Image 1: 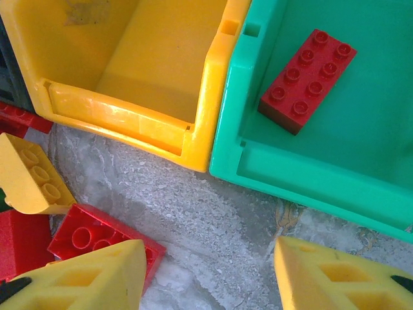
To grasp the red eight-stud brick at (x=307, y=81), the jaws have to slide right.
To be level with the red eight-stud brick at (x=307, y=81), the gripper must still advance 9.2 centimetres.
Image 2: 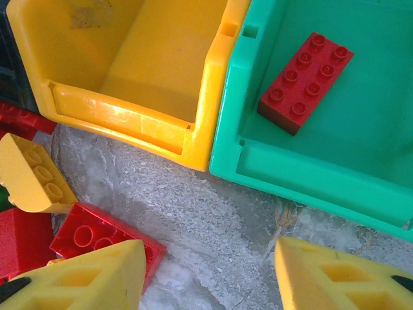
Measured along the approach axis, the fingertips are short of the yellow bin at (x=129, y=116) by 7.6 centimetres.
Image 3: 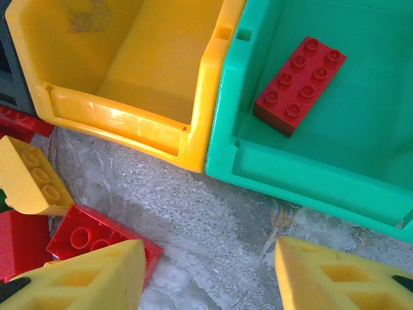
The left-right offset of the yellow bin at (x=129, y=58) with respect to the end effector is 6.6 centimetres to the left.
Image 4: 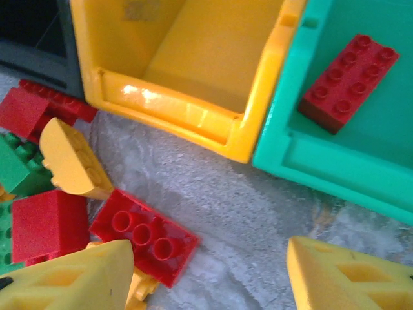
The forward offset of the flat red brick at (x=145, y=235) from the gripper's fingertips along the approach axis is 5.2 centimetres.
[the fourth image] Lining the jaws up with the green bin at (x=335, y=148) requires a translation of 6.4 centimetres to the right and 2.1 centimetres up.
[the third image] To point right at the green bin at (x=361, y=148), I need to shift 10.3 centimetres to the right and 0.4 centimetres up.
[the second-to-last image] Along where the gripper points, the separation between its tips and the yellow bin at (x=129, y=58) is 15.5 centimetres.
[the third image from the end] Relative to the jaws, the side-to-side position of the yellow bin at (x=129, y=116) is 4.7 centimetres to the left.
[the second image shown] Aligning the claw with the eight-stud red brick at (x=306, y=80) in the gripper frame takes 6.3 centimetres to the right and 4.6 centimetres up.
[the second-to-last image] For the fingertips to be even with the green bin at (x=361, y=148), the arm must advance 8.4 centimetres.
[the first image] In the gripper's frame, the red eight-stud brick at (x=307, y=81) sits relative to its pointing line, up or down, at 4.7 centimetres up.
